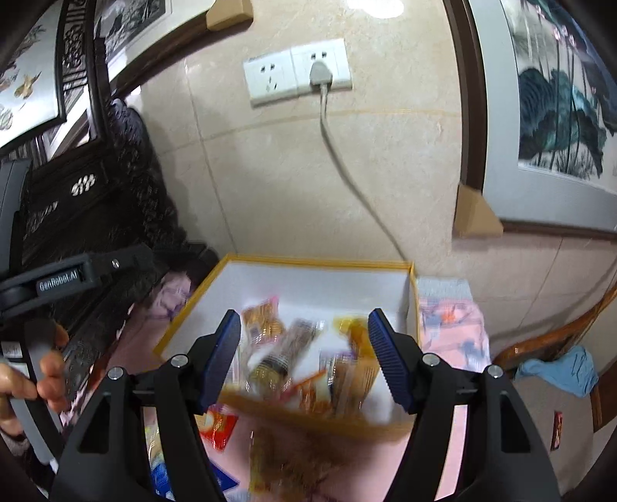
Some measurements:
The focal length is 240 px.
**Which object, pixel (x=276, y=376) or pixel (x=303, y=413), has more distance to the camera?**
pixel (x=276, y=376)

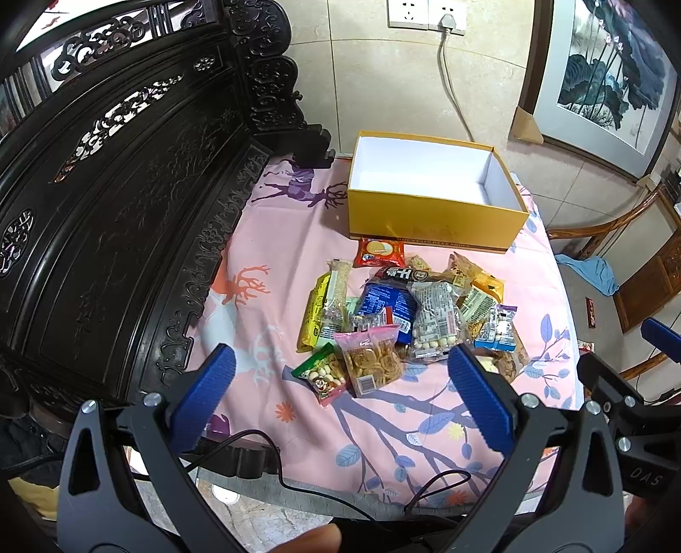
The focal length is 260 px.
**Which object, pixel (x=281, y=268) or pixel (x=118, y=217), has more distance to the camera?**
pixel (x=281, y=268)

